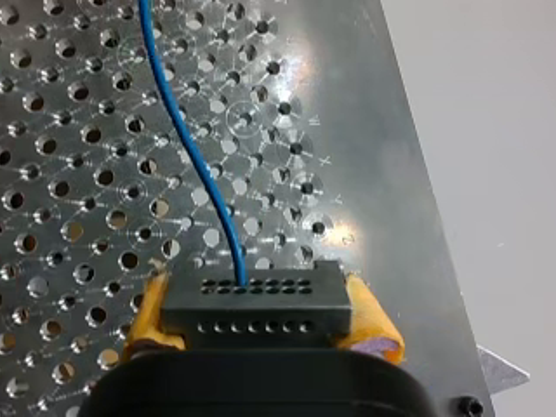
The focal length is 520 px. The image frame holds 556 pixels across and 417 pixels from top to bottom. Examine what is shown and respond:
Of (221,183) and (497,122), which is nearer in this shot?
(221,183)

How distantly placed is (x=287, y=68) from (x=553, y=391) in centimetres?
22.4

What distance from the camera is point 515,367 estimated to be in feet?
0.94

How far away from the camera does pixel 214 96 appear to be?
247mm

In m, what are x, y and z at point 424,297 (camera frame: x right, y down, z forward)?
(0.072, 0.044, 0.262)

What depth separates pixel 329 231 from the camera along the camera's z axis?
0.835 feet

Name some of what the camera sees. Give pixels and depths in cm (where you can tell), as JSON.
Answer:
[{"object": "perforated table", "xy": [7, 174], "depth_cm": 22.6}, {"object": "blue cable", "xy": [191, 157]}, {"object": "black connector", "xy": [256, 291]}]

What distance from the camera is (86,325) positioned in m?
0.23

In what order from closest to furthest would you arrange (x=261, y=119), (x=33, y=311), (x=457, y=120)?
(x=33, y=311)
(x=261, y=119)
(x=457, y=120)

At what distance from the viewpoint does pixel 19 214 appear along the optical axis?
0.23m

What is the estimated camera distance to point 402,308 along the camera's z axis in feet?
0.85

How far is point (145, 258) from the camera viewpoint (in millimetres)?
236

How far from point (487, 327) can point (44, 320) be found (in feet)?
0.73

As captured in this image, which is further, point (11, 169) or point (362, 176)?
point (362, 176)

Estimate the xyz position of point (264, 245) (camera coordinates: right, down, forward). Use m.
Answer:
(-0.006, 0.018, 0.247)

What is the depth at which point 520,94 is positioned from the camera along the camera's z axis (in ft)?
0.94

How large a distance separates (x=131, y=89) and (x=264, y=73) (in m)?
0.06

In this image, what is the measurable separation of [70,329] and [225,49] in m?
0.15
